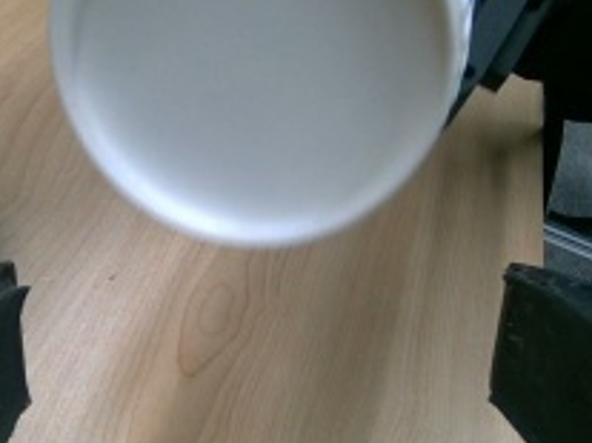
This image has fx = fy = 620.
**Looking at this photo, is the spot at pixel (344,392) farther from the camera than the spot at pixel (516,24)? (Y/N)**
Y

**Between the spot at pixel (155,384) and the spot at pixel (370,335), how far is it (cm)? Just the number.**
9.0

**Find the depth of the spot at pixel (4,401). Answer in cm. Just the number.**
8.1

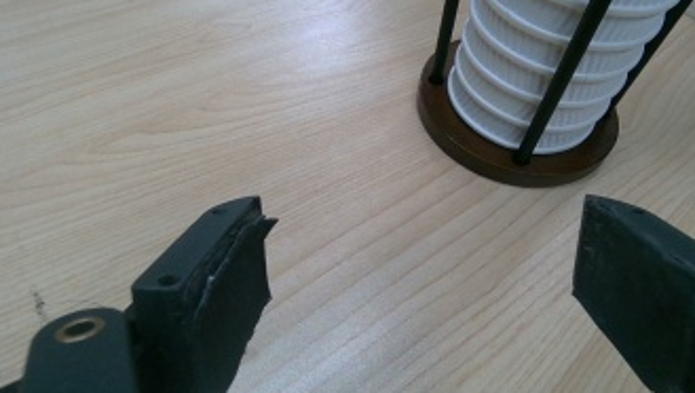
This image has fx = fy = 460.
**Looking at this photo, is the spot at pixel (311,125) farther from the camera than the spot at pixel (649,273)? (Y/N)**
Y

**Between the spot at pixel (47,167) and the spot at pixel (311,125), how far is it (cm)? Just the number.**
12.0

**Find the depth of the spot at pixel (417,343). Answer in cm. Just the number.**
17.2

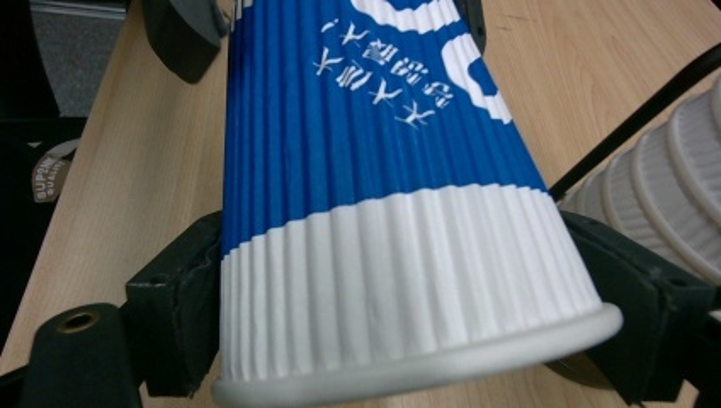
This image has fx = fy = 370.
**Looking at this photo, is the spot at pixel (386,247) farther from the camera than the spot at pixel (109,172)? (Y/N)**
N

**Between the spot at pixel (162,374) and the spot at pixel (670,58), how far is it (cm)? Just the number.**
47.2

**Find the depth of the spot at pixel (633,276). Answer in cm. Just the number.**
6.3

